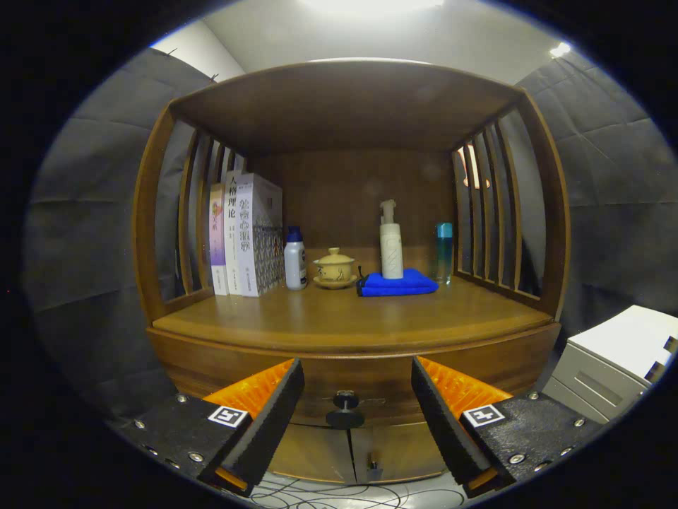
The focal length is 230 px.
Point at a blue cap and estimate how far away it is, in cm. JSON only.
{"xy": [445, 230], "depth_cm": 45.8}
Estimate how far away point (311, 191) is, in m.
0.53
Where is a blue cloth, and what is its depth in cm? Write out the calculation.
Location: (414, 285)
Edges: (361, 284), (432, 280)
Span in pixels = √((432 - 361)² + (284 - 280)²) = 71 px
True span ≈ 12.8 cm
Distance = focal length · true span / span in pixels = 230 · 12.8 / 71 = 41.5 cm
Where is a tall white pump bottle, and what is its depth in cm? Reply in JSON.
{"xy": [389, 230], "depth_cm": 47.0}
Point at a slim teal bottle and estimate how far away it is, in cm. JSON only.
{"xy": [443, 271], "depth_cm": 47.9}
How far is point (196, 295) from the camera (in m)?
0.33
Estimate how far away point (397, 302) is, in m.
0.36
